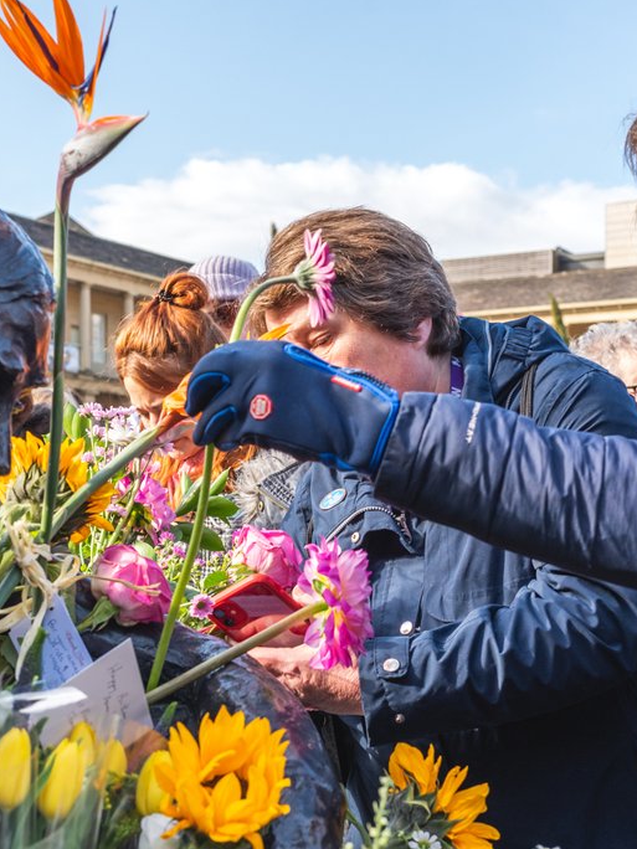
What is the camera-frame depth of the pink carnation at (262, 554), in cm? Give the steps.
Opposite edges: (233, 535), (300, 571)
Actual size across the line of sight ≈ 9.3 cm
Apparent size = √((300 - 233)² + (571 - 535)²) = 76 px
Focal length ≈ 1270 px
Distance from the camera = focal length × actual size / apparent size = 1270 × 9.3 / 76 = 155.4 cm
